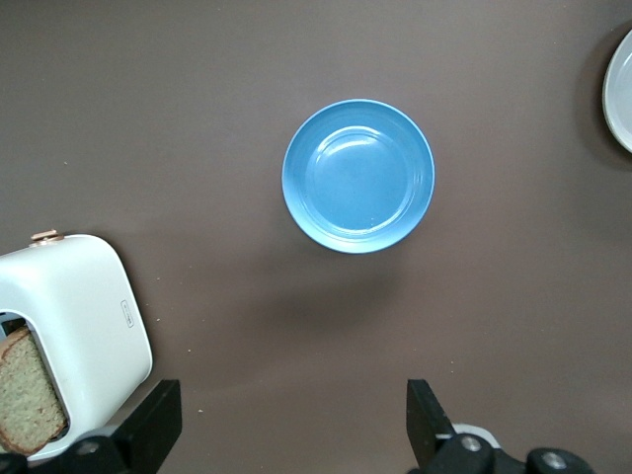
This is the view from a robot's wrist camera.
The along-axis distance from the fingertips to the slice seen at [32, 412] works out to 19.7 centimeters.
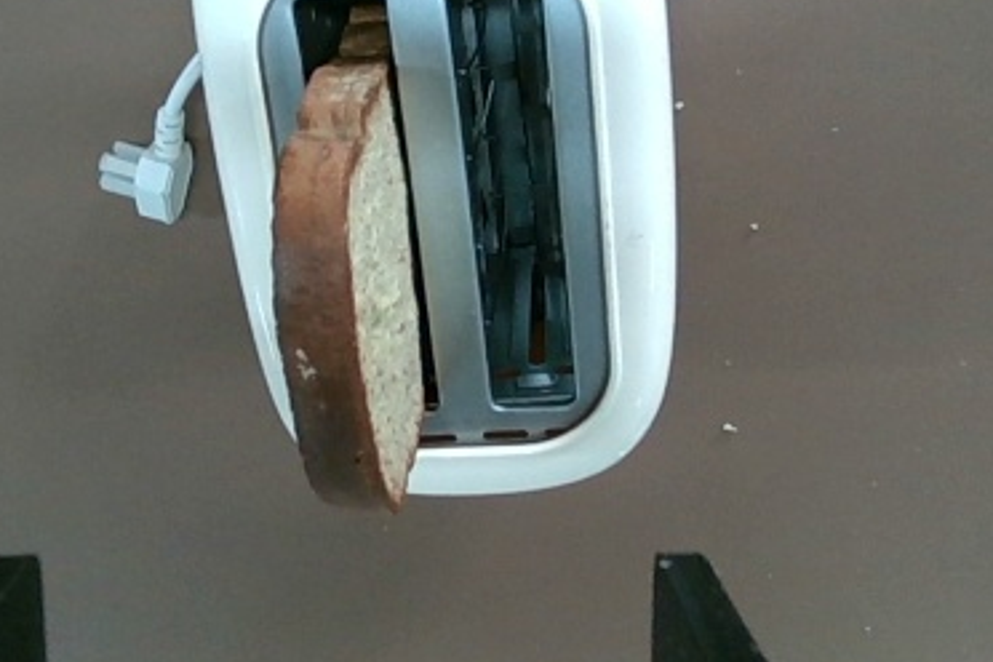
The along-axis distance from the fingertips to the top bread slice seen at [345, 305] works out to 6.4 centimeters.
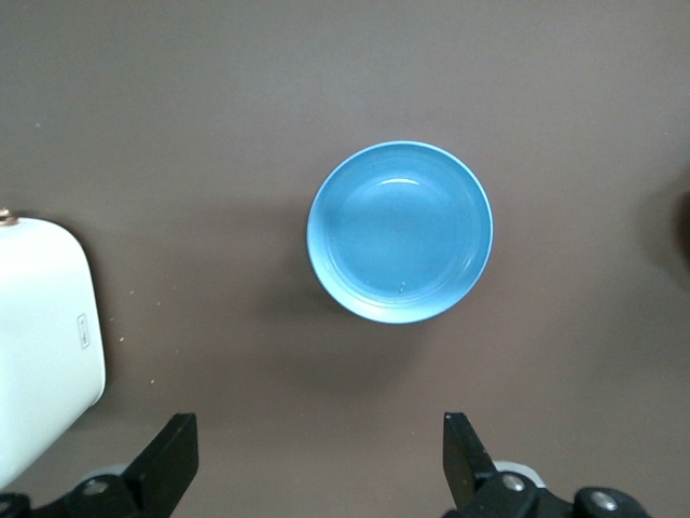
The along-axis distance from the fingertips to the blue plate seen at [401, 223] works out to 30.7 centimeters.
